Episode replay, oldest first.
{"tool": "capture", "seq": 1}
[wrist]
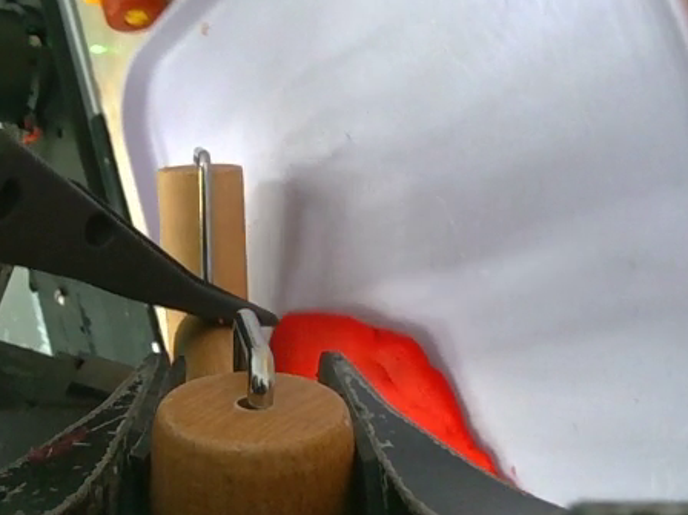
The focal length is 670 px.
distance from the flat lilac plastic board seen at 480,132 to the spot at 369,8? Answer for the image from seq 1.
58 mm
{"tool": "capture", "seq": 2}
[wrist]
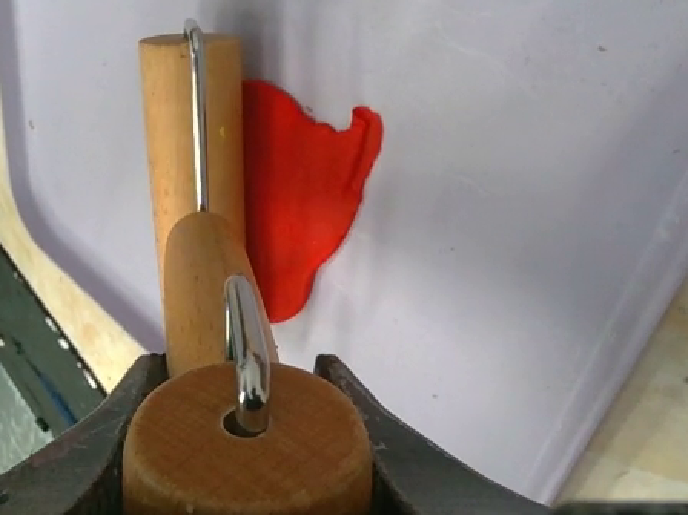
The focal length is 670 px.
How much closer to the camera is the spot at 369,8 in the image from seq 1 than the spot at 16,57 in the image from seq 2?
103 mm
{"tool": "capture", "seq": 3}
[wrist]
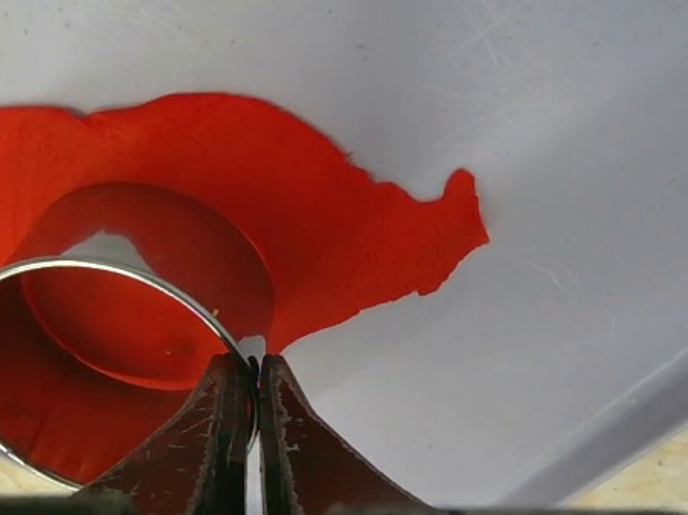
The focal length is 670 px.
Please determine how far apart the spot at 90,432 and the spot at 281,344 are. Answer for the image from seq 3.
54 mm
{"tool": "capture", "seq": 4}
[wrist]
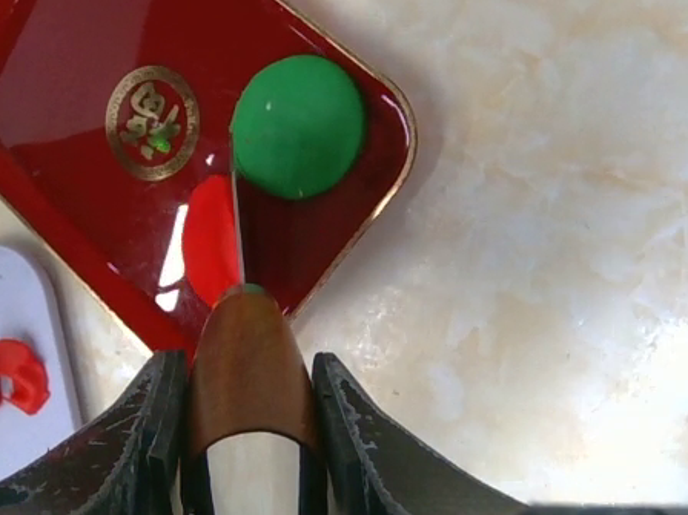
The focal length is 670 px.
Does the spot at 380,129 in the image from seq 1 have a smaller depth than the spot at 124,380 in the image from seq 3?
nope
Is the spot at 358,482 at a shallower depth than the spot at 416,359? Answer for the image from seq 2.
yep
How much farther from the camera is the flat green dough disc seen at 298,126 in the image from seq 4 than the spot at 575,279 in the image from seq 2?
125 mm
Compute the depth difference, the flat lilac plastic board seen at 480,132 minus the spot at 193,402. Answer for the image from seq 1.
93 mm
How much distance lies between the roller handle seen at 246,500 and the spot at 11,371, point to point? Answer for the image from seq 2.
482 mm
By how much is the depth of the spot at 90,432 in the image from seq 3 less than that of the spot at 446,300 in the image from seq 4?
124 mm
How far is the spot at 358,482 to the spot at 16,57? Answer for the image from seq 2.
318 mm
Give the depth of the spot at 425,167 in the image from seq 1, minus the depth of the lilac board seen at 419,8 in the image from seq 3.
77 mm
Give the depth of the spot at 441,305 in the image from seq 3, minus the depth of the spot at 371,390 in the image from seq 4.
-128 mm
